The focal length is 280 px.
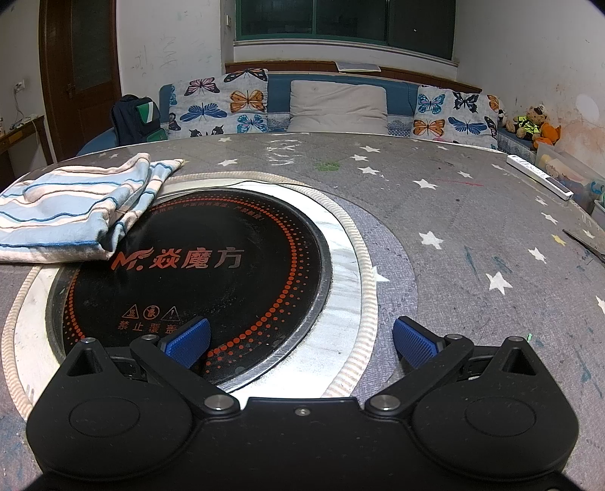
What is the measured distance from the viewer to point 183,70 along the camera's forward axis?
4.858 feet

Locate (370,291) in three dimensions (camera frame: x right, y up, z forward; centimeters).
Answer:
(4.2, -2.5, 17.5)

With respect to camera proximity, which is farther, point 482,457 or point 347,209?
point 347,209

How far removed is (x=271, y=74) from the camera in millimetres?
1470

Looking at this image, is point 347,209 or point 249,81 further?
point 249,81

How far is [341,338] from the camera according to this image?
149 mm

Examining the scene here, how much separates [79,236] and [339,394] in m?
0.22

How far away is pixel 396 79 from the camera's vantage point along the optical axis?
5.571 ft

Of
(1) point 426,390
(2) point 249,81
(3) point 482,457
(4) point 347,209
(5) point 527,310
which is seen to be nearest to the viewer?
(3) point 482,457

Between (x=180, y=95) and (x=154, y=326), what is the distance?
169.5cm

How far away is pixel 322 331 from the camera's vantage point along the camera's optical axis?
153mm

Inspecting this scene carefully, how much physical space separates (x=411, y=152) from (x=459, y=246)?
0.805 feet

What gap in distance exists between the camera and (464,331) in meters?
0.14

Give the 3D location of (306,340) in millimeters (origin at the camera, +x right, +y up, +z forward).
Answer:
(2, -48, 149)

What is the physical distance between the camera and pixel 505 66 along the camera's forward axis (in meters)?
1.38

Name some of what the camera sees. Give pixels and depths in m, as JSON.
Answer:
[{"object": "dark backpack", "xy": [134, 117], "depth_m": 1.038}, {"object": "round black induction cooktop", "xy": [196, 264], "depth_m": 0.195}, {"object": "white remote", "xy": [540, 178], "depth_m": 0.366}]

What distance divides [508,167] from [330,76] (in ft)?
4.86

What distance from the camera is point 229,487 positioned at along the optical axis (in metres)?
0.03
